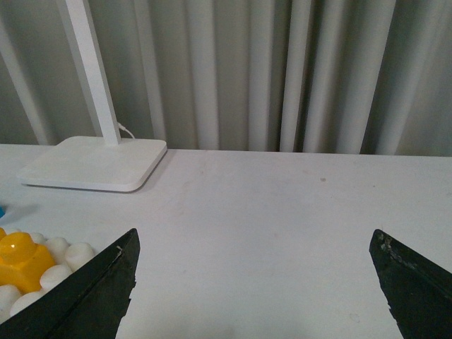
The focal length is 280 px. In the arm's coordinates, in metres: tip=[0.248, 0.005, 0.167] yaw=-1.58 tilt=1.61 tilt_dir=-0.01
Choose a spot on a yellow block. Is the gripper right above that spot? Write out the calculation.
Yellow block: at (25, 259)
Going straight down, the gripper lands: below the picture
Offset right in the picture ≈ -0.202 m
Offset up in the picture ≈ 0.115 m
Picture right, in the arm's axes = (cos(yaw), sin(yaw)) = (cos(-1.58), sin(-1.58)) = (-0.009, -1.000)
Picture up, in the arm's axes = (-sin(yaw), cos(yaw)) = (1.000, -0.009)
Move = offset right × picture right + offset up × picture up = -0.202 × (-0.009, -1.000) + 0.115 × (1.000, -0.009) = (0.117, 0.201) m
New position = tip + move = (0.248, 0.005) + (0.117, 0.201) = (0.365, 0.206) m
Length of the move = √(0.117² + 0.201²) = 0.233 m
Lined up (within 0.02 m)? 0.233 ≥ 0.02, so no
